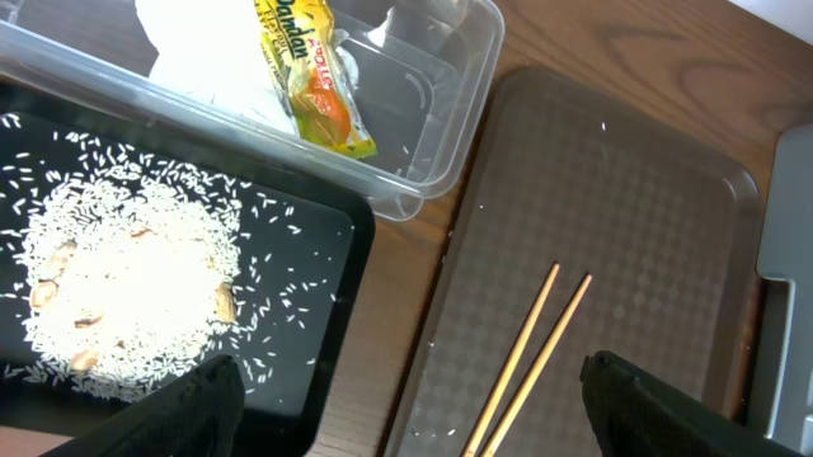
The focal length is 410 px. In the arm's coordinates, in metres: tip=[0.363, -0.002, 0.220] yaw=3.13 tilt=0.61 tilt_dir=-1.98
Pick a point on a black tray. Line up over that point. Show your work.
Black tray: at (43, 408)
Going straight down, the gripper lands at: (330, 301)
Offset right in the picture ≈ -0.179 m
Offset up in the picture ≈ -0.065 m
Picture right, in the arm's axes = (cos(yaw), sin(yaw)) = (cos(3.13), sin(3.13)) = (-1.000, 0.012)
Picture up, in the arm's axes = (-sin(yaw), cos(yaw)) = (-0.012, -1.000)
Move = offset right × picture right + offset up × picture up = -0.179 × (-1.000, 0.012) + (-0.065) × (-0.012, -1.000) = (0.180, 0.063) m
Target = tip + move = (0.363, -0.002) + (0.180, 0.063) = (0.543, 0.061) m
Length of the move = √(0.180² + 0.063²) = 0.191 m
Lined up to begin with (within 0.02 m)? 0.191 ≥ 0.02, so no
